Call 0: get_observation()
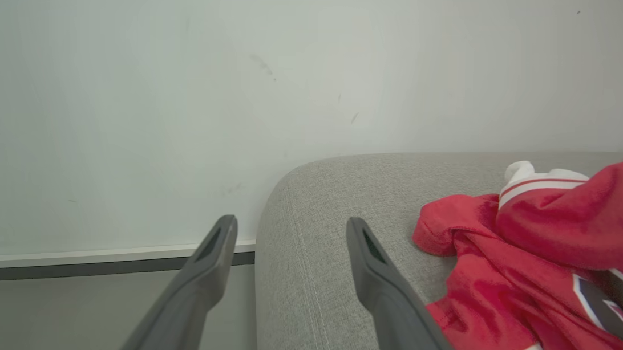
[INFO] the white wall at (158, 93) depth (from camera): 43 cm
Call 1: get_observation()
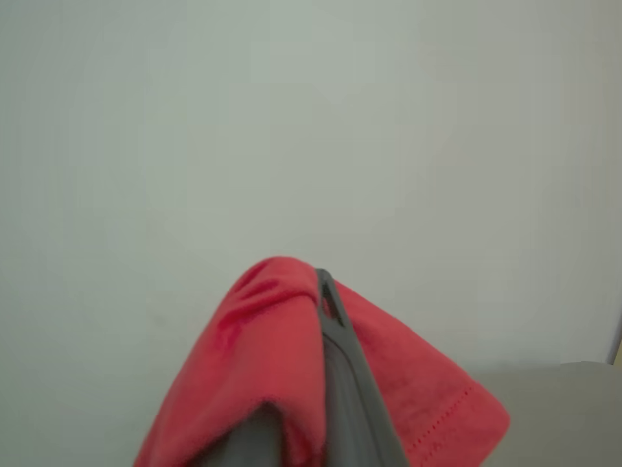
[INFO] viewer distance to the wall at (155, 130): 50 cm
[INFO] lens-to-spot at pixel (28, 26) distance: 44 cm
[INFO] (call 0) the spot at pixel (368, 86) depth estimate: 49 cm
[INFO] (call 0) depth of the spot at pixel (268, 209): 37 cm
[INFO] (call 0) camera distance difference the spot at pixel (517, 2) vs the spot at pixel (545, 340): 32 cm
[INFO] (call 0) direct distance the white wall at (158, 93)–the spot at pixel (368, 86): 34 cm
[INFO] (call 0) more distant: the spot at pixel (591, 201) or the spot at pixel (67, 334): the spot at pixel (67, 334)
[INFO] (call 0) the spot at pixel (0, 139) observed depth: 40 cm
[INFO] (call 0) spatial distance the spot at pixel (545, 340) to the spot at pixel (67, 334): 68 cm
